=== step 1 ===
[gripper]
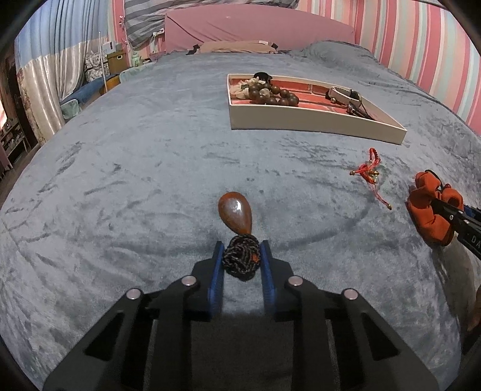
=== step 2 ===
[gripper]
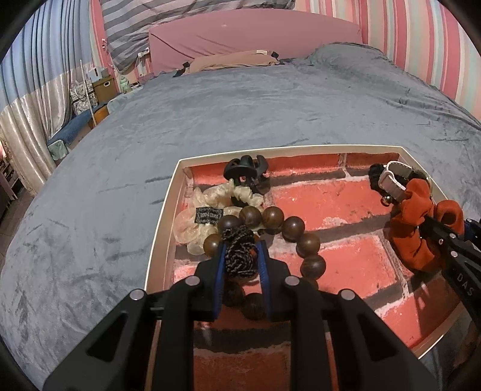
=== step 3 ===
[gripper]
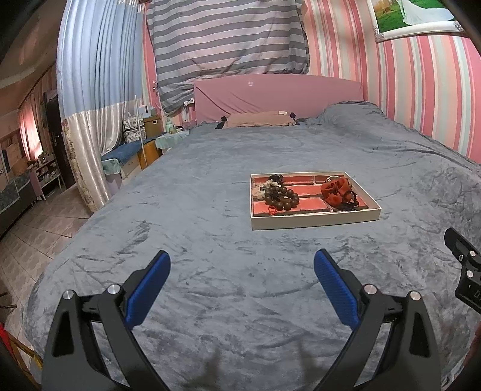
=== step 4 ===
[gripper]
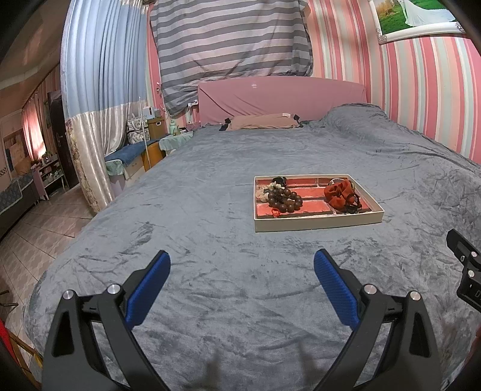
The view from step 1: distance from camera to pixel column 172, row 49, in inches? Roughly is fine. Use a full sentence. Relative to the camera, pixel column 172, row 49 sits at a depth of 51 in.
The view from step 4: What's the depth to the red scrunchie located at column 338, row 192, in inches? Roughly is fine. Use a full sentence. The z-distance from the camera to the red scrunchie located at column 338, row 192 is 18 in.
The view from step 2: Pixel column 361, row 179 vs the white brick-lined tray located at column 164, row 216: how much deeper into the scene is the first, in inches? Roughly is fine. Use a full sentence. How much farther pixel column 361, row 179 is than the white brick-lined tray located at column 164, row 216 from the camera: 2 in.
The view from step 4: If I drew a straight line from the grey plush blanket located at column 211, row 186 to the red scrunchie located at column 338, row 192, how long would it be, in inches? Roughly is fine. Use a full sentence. The distance from the grey plush blanket located at column 211, row 186 to the red scrunchie located at column 338, row 192 is 16 in.
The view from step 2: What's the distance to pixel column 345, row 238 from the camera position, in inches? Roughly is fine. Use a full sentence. The z-distance from the camera to pixel column 345, row 238 is 6 in.
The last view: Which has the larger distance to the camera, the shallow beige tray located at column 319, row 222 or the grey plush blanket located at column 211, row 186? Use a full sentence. Given the shallow beige tray located at column 319, row 222 and the grey plush blanket located at column 211, row 186, the farther one from the lens is the grey plush blanket.
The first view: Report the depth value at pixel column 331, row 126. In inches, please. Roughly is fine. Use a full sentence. Pixel column 331, row 126 lies at roughly 9 in from the camera.
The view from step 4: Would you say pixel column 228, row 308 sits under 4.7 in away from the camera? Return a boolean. false
